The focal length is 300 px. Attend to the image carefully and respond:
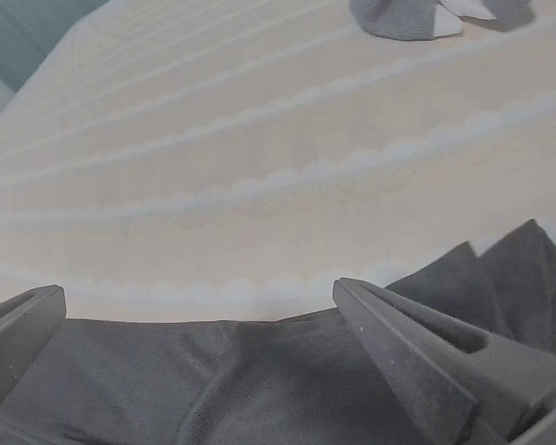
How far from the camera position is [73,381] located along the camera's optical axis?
0.597 ft

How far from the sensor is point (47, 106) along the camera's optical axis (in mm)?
494

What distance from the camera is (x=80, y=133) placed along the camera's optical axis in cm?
36.3

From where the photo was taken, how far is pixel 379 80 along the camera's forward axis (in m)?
0.23

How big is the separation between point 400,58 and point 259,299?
217 mm

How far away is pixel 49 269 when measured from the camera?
0.25 m

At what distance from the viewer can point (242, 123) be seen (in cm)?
25.7

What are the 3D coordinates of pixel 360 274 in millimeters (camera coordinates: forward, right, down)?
(174, 46, 30)

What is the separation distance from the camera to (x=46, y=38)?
3.831ft

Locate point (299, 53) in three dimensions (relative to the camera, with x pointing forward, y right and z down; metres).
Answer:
(0.275, 0.029, -0.166)

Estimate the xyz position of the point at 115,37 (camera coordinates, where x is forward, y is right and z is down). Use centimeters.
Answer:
(54.7, -37.9, -43.9)

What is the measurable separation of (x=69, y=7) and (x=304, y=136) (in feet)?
5.51

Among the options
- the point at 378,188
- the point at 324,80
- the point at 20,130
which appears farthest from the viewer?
the point at 20,130

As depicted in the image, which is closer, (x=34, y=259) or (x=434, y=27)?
(x=434, y=27)

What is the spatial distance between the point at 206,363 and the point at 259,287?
0.06 meters

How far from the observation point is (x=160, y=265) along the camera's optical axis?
218 mm

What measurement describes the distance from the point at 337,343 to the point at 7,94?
8.843 feet

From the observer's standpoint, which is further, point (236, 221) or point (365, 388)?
point (236, 221)

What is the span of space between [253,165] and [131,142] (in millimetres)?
167

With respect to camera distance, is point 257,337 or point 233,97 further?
point 233,97

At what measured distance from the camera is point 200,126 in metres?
0.27

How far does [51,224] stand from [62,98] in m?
0.37

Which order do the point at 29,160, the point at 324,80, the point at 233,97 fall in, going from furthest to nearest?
the point at 29,160, the point at 233,97, the point at 324,80
